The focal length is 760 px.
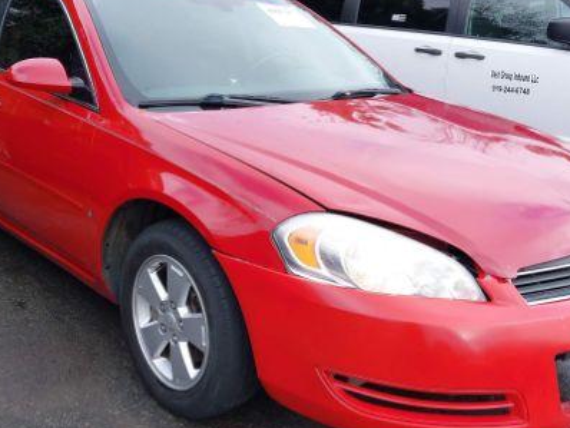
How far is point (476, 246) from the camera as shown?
2.22 meters

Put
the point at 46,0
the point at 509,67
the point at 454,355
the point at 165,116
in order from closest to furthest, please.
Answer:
the point at 454,355, the point at 165,116, the point at 46,0, the point at 509,67

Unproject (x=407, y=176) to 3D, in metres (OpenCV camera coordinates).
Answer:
(0.40, -0.12, 2.50)

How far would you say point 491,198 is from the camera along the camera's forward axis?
7.97 feet

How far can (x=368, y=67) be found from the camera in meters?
3.86

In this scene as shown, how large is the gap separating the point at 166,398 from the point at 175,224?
623 mm

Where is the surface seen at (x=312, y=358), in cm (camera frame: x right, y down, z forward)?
(8, 42, 222)

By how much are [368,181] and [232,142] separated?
51cm

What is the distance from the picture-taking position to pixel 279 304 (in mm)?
2251

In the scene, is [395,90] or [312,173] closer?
[312,173]

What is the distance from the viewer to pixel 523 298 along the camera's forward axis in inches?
86.1

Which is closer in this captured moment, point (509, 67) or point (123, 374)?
point (123, 374)

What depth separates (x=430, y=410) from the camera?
2.18 meters

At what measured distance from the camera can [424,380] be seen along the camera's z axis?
7.00ft

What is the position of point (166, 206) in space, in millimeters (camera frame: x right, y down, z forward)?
(-426, -27, 2749)

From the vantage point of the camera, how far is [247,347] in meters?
2.44

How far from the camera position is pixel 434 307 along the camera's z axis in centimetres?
212

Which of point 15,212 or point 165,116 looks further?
point 15,212

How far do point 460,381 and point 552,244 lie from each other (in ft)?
1.74

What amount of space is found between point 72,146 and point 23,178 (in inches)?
19.3

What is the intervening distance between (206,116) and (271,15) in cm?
114

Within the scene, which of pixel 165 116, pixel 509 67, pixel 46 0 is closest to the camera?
pixel 165 116

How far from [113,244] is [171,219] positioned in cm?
41
